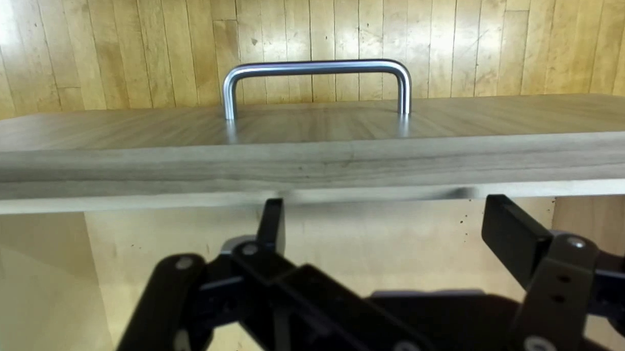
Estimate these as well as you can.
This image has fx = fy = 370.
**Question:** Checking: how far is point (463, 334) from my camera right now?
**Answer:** 8.5 centimeters

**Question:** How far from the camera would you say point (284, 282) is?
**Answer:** 9.4 centimeters

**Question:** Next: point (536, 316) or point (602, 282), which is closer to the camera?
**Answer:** Point (536, 316)

